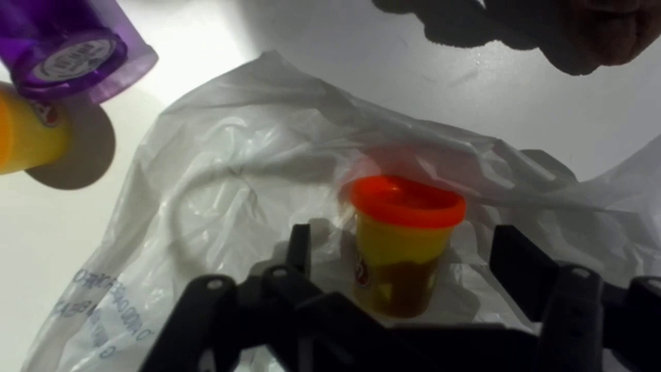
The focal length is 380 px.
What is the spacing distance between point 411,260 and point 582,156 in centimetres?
11.3

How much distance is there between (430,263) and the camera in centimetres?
16.0

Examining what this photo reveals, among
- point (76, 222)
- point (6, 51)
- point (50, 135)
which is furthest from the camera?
point (76, 222)

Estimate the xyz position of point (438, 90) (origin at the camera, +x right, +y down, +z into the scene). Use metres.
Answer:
(0.052, -0.049, 0.187)

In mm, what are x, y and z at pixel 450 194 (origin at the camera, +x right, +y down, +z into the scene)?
(52, 2, 166)

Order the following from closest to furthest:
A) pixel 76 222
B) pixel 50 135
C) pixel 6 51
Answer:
1. pixel 6 51
2. pixel 50 135
3. pixel 76 222

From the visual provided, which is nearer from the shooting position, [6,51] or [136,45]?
[6,51]

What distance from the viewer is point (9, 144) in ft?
0.477

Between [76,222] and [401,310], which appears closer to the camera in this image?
[401,310]

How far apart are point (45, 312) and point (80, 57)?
0.141 meters

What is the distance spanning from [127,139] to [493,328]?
0.595 feet

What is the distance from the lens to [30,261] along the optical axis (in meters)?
0.202

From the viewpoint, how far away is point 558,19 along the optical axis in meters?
0.182

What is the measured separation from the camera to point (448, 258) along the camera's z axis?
7.34 inches

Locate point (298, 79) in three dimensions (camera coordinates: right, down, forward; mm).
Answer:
(-17, -53, 184)

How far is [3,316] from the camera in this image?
0.681ft

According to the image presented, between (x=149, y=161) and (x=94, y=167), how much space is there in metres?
0.032

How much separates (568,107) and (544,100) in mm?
13

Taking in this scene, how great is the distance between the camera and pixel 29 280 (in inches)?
8.02

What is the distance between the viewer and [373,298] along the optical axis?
0.175 meters

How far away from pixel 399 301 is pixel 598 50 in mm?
146

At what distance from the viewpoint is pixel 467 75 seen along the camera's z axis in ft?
0.610
